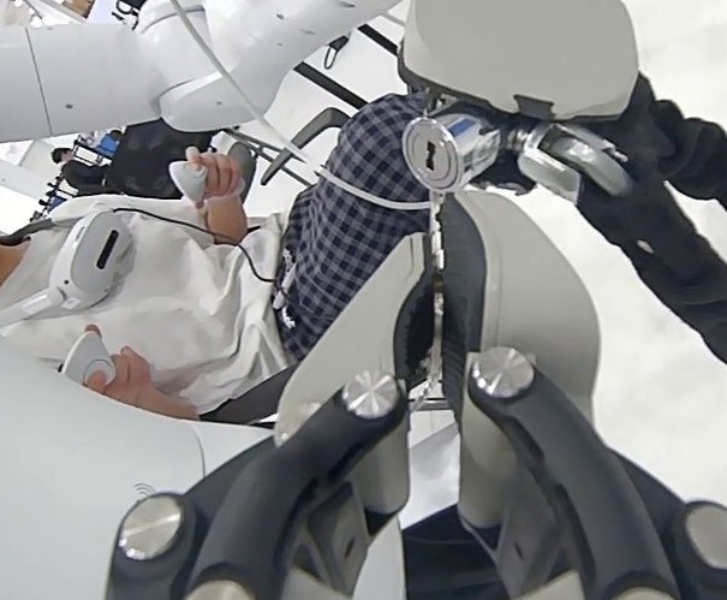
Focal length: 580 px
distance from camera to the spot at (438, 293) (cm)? 11.4 cm
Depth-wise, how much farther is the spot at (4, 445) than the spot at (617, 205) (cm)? 23.7 cm
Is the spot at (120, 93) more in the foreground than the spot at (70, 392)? No
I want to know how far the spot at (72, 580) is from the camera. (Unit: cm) 35.5 cm
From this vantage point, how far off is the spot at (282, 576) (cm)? 7.0 cm
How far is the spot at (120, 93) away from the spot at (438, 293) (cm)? 48.1 cm
